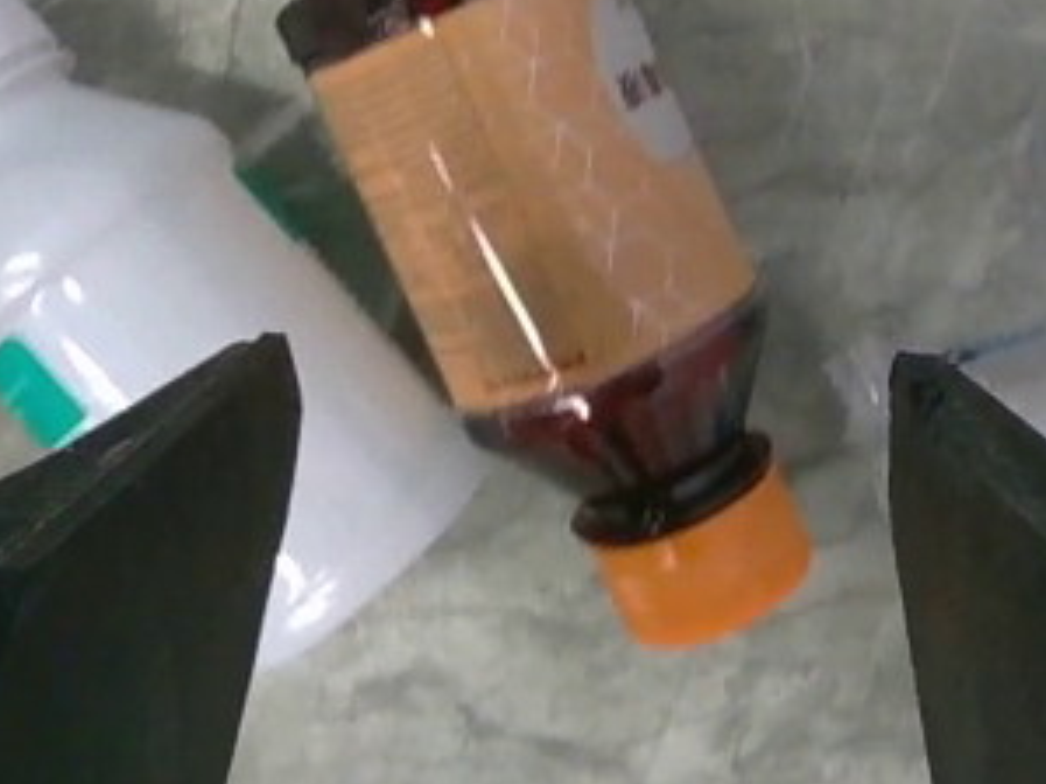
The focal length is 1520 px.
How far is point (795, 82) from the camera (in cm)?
22.5
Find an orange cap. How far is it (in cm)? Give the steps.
Location: (701, 582)
Endpoints: (620, 612), (804, 525)
Size in pixels = √((804 − 620)² + (612 − 525)²) = 204 px
Actual size ≈ 2.7 cm
Depth = focal length × actual size ÷ size in pixels = 1520 × 2.7 ÷ 204 = 20.1 cm
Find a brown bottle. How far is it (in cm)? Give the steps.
Location: (474, 54)
Endpoints: (432, 347), (724, 220)
Size in pixels = √((724 − 432)² + (347 − 220)²) = 318 px
Actual size ≈ 4.1 cm
Depth = focal length × actual size ÷ size in pixels = 1520 × 4.1 ÷ 318 = 19.6 cm
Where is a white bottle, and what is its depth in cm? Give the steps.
Location: (113, 257)
Endpoints: (11, 408), (236, 183)
Size in pixels = √((236 − 11)² + (408 − 183)²) = 318 px
Actual size ≈ 4.0 cm
Depth = focal length × actual size ÷ size in pixels = 1520 × 4.0 ÷ 318 = 19.1 cm
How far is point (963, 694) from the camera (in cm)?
11.0
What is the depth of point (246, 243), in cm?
19.8
